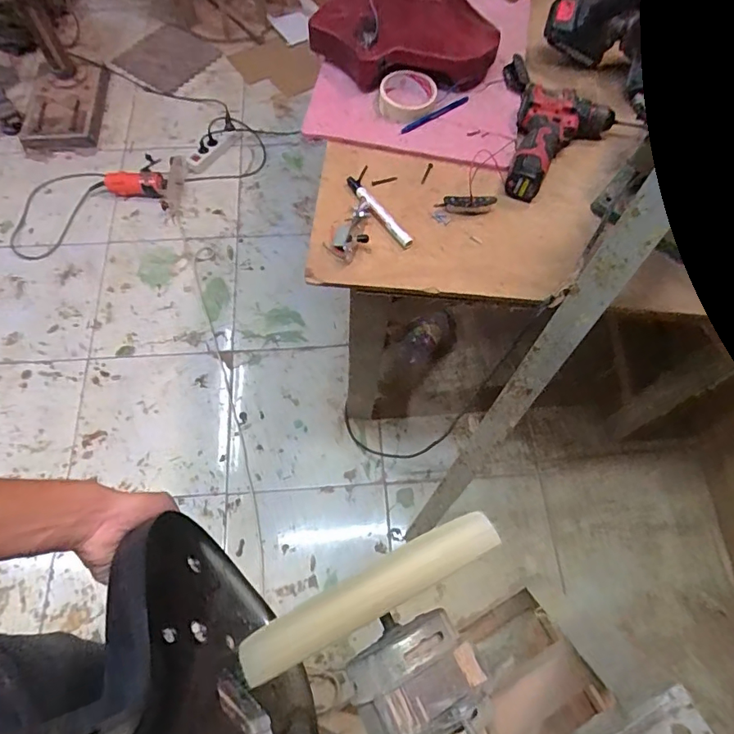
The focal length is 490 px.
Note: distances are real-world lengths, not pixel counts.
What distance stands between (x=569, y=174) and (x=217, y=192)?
118.9cm

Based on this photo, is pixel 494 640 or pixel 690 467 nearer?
pixel 494 640

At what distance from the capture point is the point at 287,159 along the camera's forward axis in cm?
166.1

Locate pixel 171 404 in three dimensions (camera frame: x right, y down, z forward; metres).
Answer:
(-0.527, 0.100, 1.331)

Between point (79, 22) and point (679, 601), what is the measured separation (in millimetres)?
2707

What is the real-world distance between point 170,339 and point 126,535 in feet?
3.308

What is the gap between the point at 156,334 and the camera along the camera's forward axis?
4.599 feet

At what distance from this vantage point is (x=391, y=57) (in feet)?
2.487

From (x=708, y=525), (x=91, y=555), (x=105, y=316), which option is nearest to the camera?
(x=91, y=555)

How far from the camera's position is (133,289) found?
144.0cm

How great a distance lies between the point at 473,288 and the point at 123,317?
112.5 centimetres

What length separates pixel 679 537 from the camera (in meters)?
1.207

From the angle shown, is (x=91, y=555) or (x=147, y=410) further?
(x=147, y=410)

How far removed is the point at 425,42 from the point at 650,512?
117.2 centimetres

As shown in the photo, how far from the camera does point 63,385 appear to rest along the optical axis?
4.377 ft

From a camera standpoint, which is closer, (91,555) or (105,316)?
(91,555)

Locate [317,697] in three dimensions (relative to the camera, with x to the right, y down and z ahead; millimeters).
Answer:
(-107, 713, 1064)

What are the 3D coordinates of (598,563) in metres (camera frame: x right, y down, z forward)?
(0.551, 0.467, 1.176)

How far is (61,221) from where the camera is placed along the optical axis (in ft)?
5.122

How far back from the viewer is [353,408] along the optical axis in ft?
4.173

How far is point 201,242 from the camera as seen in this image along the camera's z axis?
152.7cm

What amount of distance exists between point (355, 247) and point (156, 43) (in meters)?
1.866

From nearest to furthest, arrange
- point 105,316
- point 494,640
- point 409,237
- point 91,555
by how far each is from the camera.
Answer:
point 91,555 < point 409,237 < point 494,640 < point 105,316
